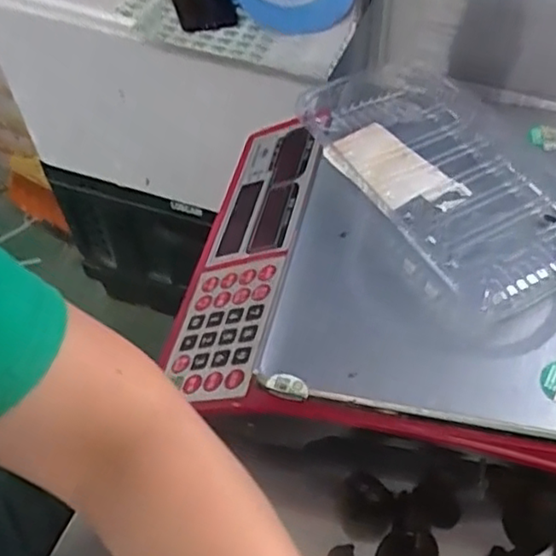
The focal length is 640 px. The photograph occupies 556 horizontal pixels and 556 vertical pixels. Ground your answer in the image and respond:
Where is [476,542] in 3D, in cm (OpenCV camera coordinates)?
(15.2, 20.4, 46.4)

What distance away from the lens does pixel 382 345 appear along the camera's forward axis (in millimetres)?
375

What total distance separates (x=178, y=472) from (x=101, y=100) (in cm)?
73.5

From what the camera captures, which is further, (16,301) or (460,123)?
(460,123)

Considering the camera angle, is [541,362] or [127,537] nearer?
[127,537]

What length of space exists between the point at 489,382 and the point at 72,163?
0.857m

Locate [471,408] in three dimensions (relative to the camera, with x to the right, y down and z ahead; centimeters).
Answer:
(10.8, 7.3, 34.6)

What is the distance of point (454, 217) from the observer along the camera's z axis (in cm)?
43.5

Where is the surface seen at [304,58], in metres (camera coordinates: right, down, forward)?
(0.035, -0.263, 0.803)

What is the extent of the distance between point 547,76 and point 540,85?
0.014m

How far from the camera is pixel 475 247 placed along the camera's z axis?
417mm

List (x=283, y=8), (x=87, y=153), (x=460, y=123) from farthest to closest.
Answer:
(x=87, y=153), (x=283, y=8), (x=460, y=123)

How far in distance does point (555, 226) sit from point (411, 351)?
0.140m

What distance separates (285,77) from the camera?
2.669 ft

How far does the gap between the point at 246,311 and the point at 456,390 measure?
155 mm

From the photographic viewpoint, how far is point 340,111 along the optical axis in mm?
487

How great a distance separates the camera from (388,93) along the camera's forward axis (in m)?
0.503

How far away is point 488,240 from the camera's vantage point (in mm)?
420

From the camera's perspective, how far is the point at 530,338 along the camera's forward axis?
37.0cm

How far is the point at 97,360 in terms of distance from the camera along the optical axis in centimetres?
29.0

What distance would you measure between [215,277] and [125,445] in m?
0.214

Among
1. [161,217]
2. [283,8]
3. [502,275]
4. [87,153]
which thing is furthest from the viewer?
[161,217]

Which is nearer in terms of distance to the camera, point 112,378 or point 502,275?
point 112,378
